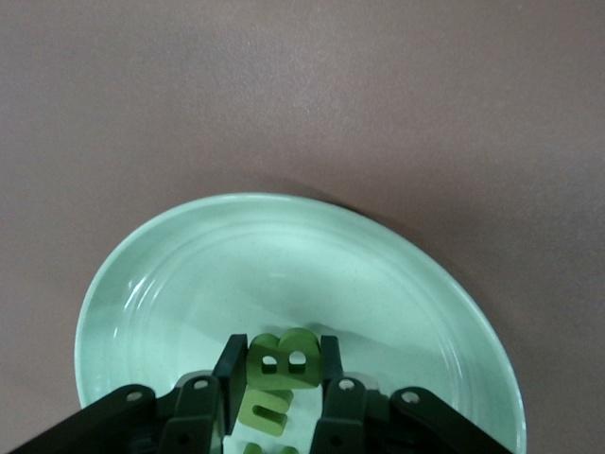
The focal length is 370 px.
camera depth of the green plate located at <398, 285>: 0.152 meters
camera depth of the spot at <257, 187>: 0.163 meters
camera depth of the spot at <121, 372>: 0.188 meters
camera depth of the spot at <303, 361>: 0.163 meters
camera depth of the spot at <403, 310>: 0.156 meters
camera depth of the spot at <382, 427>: 0.106 meters
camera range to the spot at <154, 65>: 0.161 meters
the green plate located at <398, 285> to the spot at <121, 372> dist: 0.148 meters
